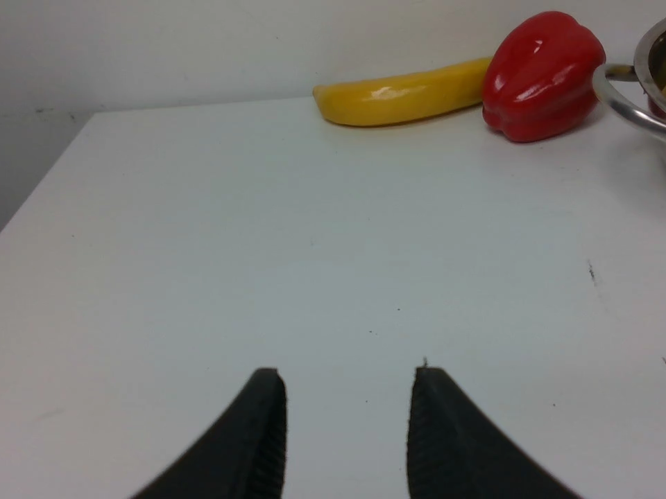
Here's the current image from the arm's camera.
camera to point (471, 161) distance pls
(Unit: millimeters)
451
I want to know how far point (596, 427) is from the camera. (Unit: millimeters)
270
Find the depth of point (168, 157). (Unit: millimeters)
506
farther from camera: point (194, 216) than point (326, 430)? (Y/N)
Y.
Depth to point (272, 427), please. (Unit: millimeters)
96
